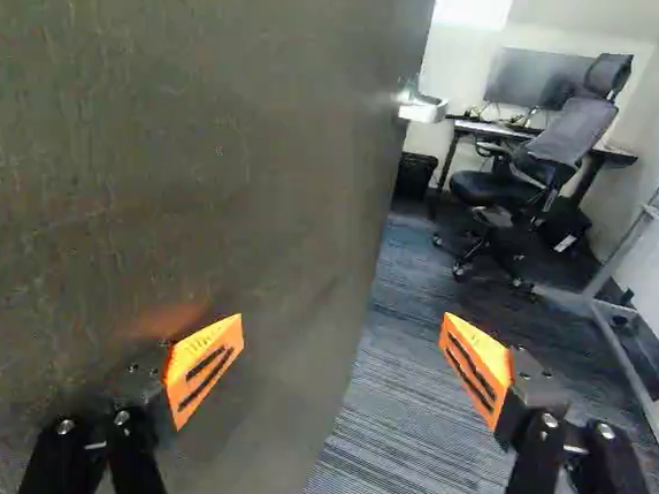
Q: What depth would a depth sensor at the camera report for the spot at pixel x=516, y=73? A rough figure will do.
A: 212 cm.
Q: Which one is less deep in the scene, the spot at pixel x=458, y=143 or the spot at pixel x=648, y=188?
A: The spot at pixel x=648, y=188.
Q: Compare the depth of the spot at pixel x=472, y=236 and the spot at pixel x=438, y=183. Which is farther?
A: The spot at pixel x=438, y=183.
